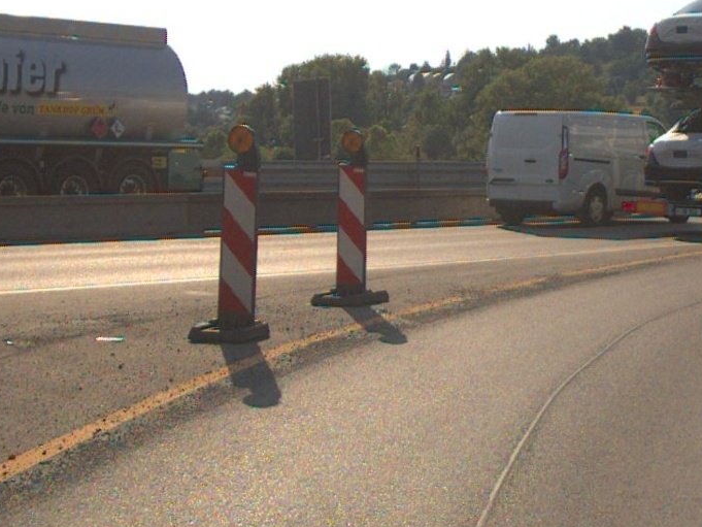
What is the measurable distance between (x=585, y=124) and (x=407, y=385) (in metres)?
19.7

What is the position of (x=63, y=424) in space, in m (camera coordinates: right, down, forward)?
(-1.47, 0.78, 8.70)

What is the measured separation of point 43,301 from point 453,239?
1087 cm

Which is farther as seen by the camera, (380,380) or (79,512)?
(380,380)

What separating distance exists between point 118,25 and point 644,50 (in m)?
9.81

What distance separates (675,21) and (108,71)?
1012 cm

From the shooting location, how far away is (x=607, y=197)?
29.6m

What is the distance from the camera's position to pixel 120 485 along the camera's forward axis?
24.0ft

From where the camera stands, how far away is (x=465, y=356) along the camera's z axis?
1152 centimetres

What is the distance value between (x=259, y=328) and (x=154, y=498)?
5.09 meters

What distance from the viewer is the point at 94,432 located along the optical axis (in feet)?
27.7

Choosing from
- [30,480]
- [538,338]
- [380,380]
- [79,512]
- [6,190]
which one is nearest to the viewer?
[79,512]

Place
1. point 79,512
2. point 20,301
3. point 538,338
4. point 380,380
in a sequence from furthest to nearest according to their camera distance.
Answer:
1. point 20,301
2. point 538,338
3. point 380,380
4. point 79,512

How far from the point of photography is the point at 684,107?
1131 inches

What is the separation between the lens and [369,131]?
15106mm

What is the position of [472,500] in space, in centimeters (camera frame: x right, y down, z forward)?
(51, 95, 706)

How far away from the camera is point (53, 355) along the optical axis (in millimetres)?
11220

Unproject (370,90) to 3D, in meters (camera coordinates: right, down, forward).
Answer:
(0.18, -1.49, 14.93)

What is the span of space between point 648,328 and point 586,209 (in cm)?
1598

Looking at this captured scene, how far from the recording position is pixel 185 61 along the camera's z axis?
1233 inches

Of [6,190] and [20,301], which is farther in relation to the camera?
[6,190]

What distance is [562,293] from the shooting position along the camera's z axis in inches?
641

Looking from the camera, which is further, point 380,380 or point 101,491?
point 380,380
